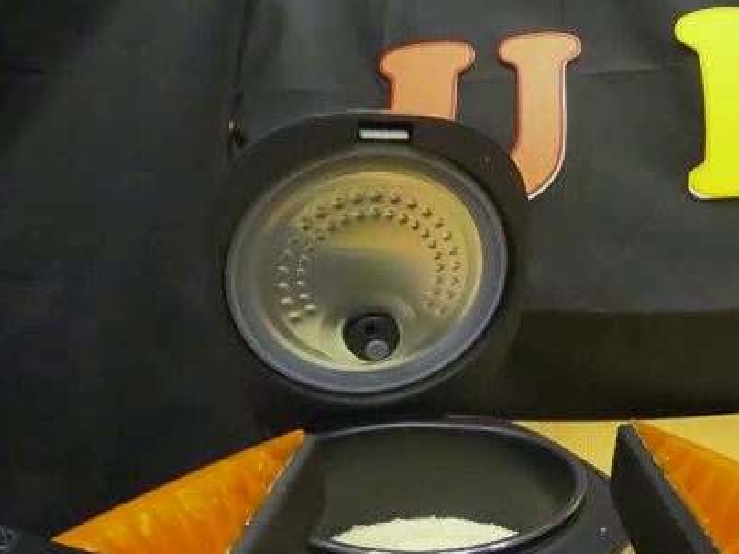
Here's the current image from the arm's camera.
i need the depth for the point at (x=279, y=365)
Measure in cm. 40.8
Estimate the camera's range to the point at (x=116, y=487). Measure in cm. 86.3
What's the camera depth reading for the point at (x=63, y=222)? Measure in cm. 81.0
